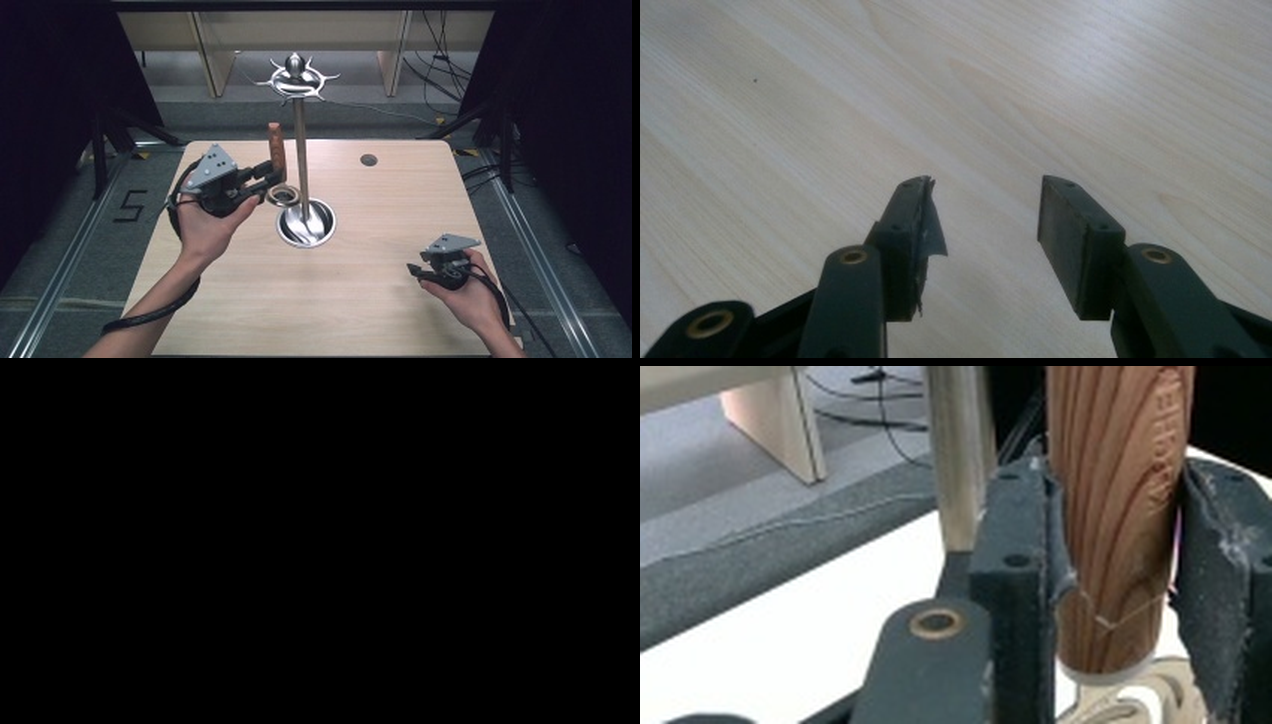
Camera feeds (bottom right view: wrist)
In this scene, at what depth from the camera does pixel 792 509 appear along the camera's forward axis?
5.986 feet

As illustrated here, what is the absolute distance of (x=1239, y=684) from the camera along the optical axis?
7.8 centimetres

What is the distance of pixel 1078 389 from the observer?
90 millimetres

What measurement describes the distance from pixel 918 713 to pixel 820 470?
6.182 feet

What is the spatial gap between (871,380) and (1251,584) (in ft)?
7.896

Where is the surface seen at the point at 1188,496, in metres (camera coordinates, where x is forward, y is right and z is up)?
(0.095, 0.034, 0.007)

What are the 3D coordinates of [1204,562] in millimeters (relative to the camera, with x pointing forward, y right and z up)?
(88, 33, -2)

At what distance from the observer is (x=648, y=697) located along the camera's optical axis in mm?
480

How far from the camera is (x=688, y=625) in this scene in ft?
4.931

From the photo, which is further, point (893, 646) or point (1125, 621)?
point (1125, 621)

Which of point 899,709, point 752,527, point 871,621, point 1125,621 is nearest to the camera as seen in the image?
point 899,709

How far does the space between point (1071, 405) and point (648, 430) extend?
2374 mm

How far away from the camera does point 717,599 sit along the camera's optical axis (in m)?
1.559

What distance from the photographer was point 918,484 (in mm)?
1885

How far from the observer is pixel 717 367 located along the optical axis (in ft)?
5.203

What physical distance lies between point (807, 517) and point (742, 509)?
0.609 ft

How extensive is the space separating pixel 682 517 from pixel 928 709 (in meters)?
1.885

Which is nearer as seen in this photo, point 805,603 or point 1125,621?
point 1125,621

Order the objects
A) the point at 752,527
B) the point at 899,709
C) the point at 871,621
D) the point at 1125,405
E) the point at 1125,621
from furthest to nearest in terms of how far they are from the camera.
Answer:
the point at 752,527, the point at 871,621, the point at 1125,621, the point at 1125,405, the point at 899,709

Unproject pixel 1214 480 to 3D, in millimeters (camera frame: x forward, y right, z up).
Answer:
(97, 38, 9)

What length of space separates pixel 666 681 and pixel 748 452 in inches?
66.52

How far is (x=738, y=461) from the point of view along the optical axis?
6.704 ft
